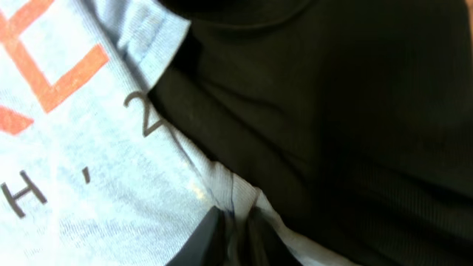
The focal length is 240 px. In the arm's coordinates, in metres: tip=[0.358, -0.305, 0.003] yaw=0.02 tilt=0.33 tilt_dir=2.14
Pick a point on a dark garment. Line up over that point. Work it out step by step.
Dark garment: at (314, 89)
Going straight down, the gripper lands at: (233, 219)
Gap right in the image ≈ 0.029 m
Gap up in the image ≈ 0.051 m
Image right, in the arm's axes = (cos(yaw), sin(yaw)) = (cos(0.02), sin(0.02)) = (1.000, 0.020)
Image up, in the arm's axes = (-sin(yaw), cos(yaw)) = (-0.020, 1.000)
Move = gap right · image right + gap up · image up = 0.029 · (1.000, 0.020) + 0.051 · (-0.020, 1.000) = (0.028, 0.052) m
Target = tip + move = (0.358, -0.305) + (0.028, 0.052) = (0.386, -0.253) m
Distance to move = √(0.028² + 0.052²) = 0.059 m
Lined up to begin with (within 0.02 m)? 0.059 ≥ 0.02, so no
